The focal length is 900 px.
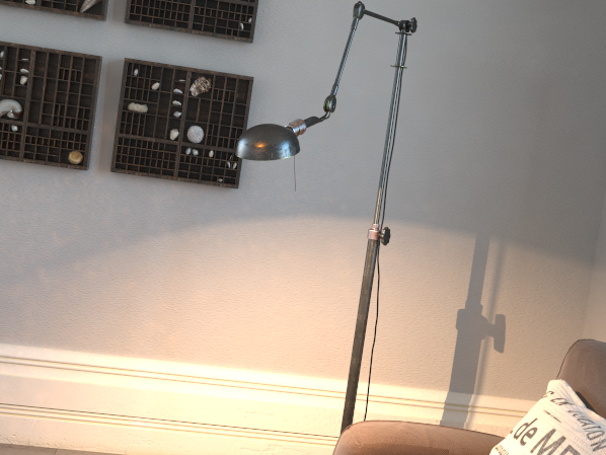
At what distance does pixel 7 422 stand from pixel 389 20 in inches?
79.1

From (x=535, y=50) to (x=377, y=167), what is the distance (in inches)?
30.2

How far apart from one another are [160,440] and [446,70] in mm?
1759

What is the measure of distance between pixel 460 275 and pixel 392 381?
49cm

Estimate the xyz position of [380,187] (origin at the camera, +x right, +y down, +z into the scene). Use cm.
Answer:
(23, -12, 262)

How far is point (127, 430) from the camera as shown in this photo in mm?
3361

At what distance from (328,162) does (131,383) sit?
1.10 meters

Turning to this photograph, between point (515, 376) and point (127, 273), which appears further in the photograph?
point (515, 376)

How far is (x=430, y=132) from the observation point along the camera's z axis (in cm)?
343

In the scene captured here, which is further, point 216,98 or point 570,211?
point 570,211

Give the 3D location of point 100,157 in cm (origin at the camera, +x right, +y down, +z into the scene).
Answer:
(-74, -26, 328)

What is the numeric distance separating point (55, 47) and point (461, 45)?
1.51 meters

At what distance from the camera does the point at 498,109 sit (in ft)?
11.3

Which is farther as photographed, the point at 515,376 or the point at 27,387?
the point at 515,376

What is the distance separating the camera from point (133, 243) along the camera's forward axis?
3332 mm

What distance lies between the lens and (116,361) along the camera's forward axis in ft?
11.0

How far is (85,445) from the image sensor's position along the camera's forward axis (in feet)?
11.0

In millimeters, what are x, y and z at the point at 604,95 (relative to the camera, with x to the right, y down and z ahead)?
(1179, -516, 3500)

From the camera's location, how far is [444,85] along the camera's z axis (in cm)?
342

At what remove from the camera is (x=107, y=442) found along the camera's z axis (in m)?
3.35

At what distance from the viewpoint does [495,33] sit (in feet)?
11.2
